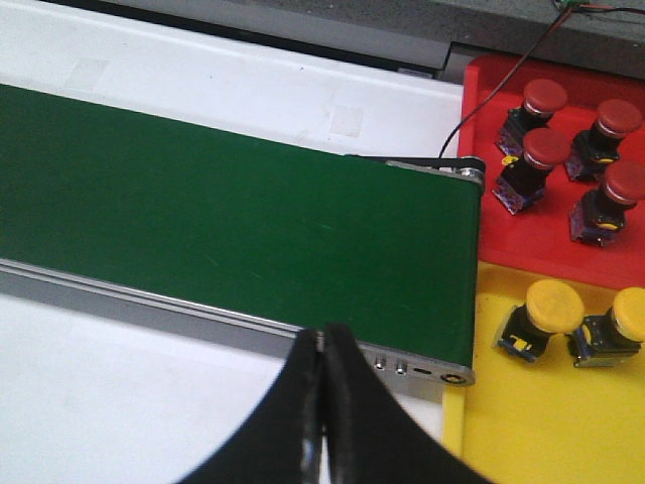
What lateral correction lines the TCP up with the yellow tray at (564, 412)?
6.9 in right
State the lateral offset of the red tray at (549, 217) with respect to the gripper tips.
8.1 in right
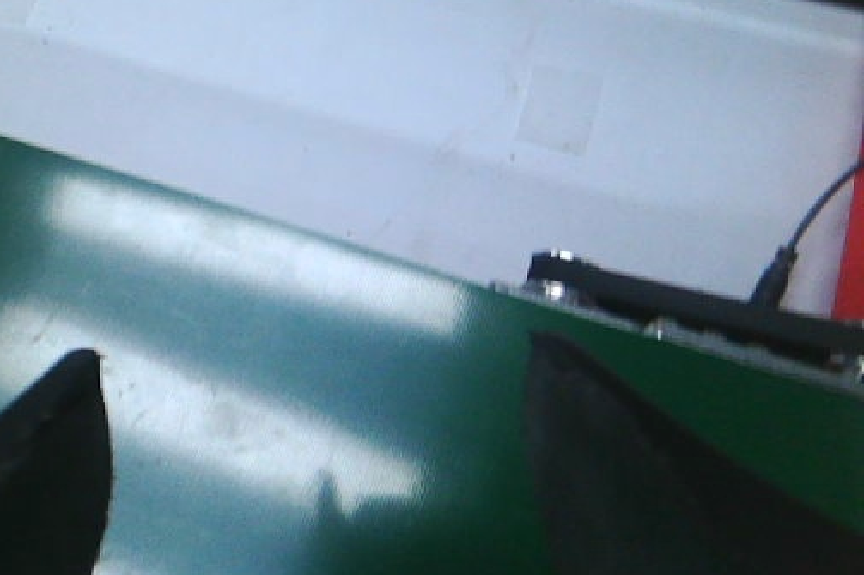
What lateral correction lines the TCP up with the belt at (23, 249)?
4.1 in left
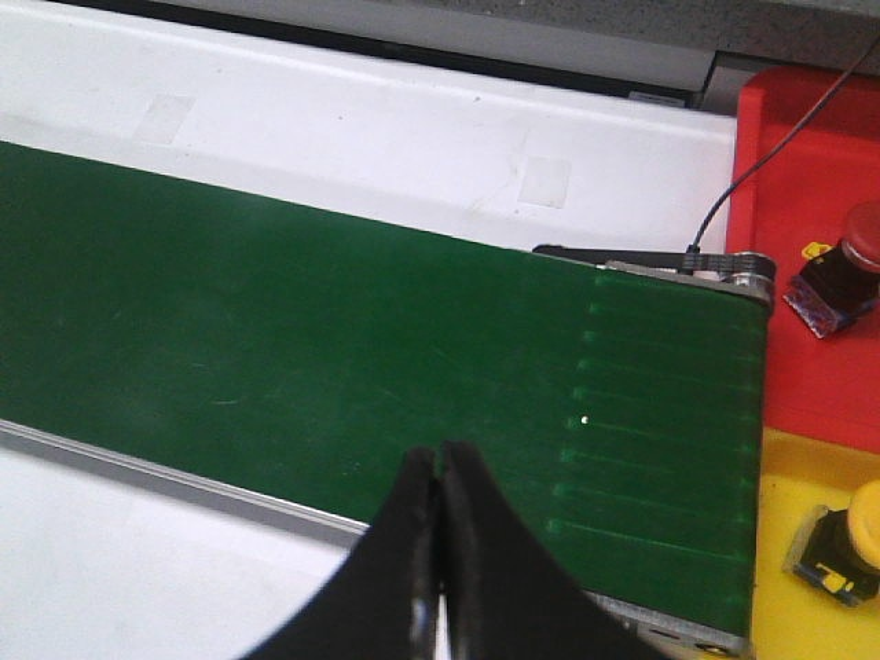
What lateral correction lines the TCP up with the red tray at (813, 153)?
9.6 in right
